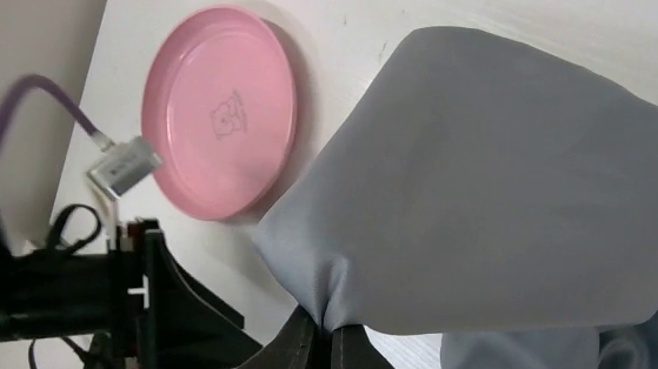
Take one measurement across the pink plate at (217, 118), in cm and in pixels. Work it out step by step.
Real span ≈ 20.0 cm
Edges: (218, 6), (218, 219)
Span in the image = 219 - 6 = 213 px
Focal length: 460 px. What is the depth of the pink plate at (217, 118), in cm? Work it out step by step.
Distance = focal length * real span / span in the image = 460 * 20.0 / 213 = 43.2 cm
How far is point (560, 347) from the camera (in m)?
0.305
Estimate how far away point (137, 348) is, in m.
0.292
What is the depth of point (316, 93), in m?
0.406
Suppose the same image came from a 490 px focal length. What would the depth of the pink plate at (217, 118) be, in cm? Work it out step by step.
Distance = focal length * real span / span in the image = 490 * 20.0 / 213 = 46.0 cm
